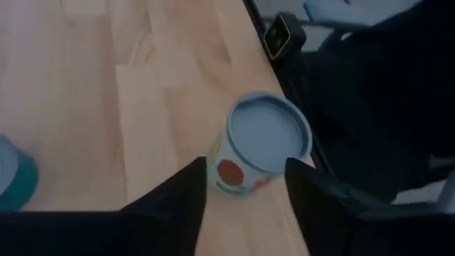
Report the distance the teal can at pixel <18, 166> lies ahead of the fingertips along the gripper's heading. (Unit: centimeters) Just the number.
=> 4.5
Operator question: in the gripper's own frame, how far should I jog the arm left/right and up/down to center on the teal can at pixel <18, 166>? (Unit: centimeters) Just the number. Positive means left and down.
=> (15.8, 2.3)
